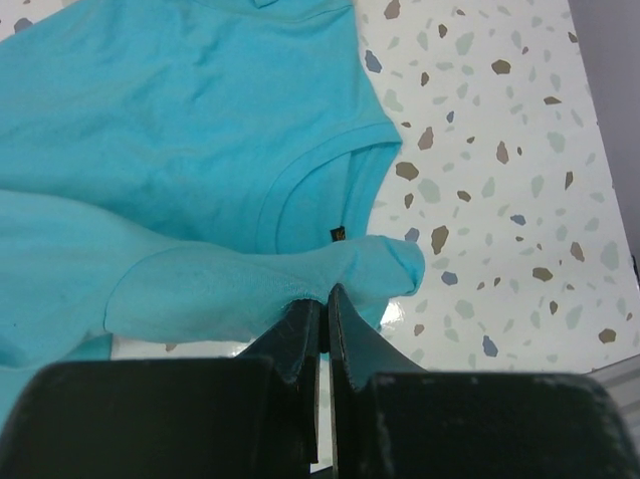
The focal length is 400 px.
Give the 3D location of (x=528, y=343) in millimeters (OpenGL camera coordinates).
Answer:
(192, -96, -356)

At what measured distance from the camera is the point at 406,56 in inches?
13.73

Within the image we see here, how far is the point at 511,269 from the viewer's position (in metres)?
0.356

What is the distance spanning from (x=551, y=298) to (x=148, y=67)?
15.92 inches

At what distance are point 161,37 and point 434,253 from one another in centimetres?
28.9

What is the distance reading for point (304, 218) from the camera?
12.97 inches

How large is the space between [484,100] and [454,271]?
0.520 feet

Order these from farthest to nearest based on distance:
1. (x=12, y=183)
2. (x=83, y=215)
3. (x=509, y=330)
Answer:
1. (x=509, y=330)
2. (x=12, y=183)
3. (x=83, y=215)

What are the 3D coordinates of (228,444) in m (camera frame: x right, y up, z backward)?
(-0.007, -0.016, -0.030)

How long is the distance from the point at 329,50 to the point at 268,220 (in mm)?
154

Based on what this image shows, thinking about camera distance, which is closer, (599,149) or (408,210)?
(408,210)

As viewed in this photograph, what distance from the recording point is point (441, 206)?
34.9 centimetres

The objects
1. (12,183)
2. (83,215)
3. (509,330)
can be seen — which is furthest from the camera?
(509,330)

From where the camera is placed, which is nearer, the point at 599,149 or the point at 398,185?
the point at 398,185

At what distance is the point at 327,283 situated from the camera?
0.147m

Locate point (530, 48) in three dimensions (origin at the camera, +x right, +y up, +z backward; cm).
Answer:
(19.8, 17.9, -36.6)

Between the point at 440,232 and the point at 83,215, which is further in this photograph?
the point at 440,232

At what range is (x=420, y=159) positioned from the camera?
348 mm

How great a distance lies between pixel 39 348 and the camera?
25.8 centimetres

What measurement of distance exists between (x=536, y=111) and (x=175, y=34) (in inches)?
12.81

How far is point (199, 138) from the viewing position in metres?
0.322

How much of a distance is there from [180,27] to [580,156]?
0.376 metres

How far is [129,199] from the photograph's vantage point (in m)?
0.313
